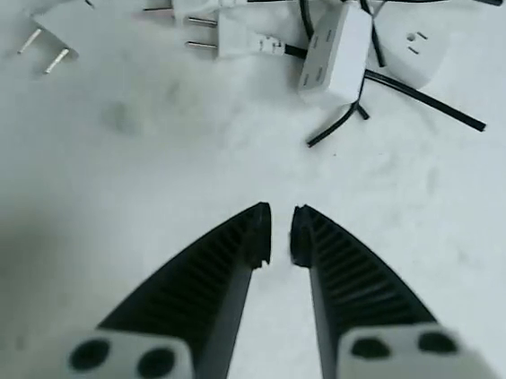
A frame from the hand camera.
- distance camera to the white plug near column 335, row 61: 195 mm
